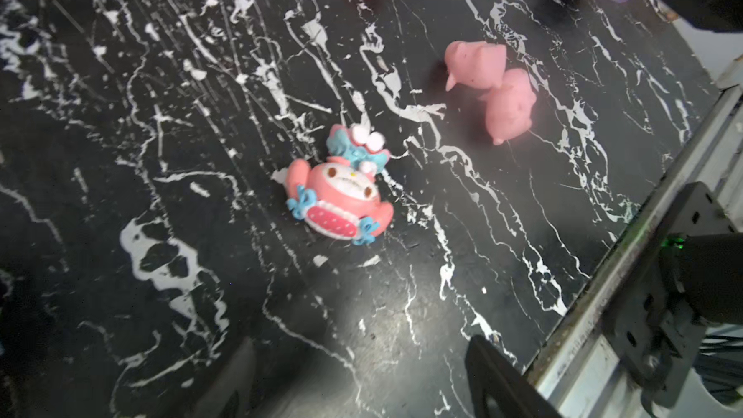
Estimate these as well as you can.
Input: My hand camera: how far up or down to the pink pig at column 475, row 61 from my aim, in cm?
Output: 7.7 cm up
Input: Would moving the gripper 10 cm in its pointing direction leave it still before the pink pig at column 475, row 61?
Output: Yes
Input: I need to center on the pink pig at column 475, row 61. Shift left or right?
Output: Right
